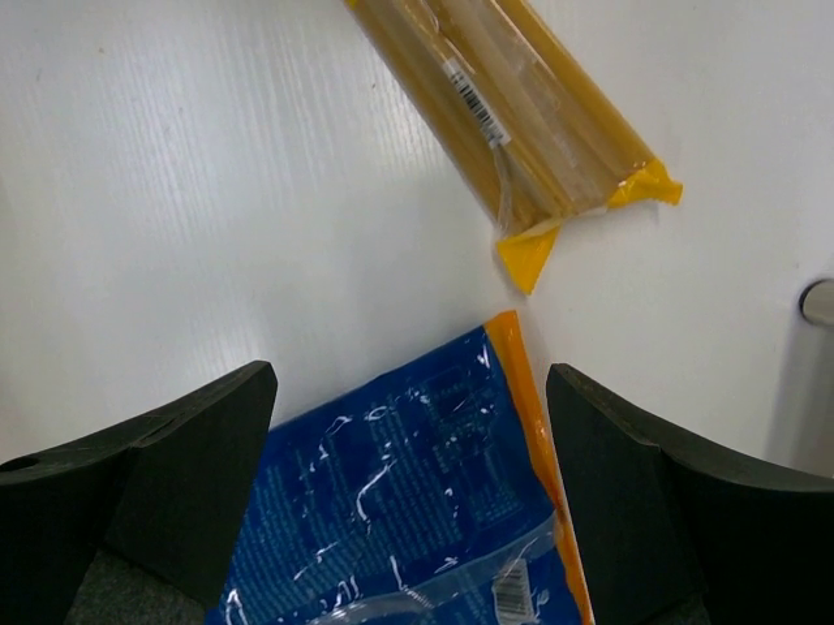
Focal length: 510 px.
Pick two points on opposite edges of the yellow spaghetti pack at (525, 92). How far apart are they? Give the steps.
Physical size ≈ 6.7 cm
Edges: (444, 143), (576, 62)
Size in pixels = √((576 − 444)² + (143 − 62)²) = 155 px
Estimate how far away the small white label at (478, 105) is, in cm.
19.0
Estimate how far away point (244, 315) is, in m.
0.26
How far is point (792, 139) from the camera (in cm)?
24.3
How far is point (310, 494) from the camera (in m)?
0.25
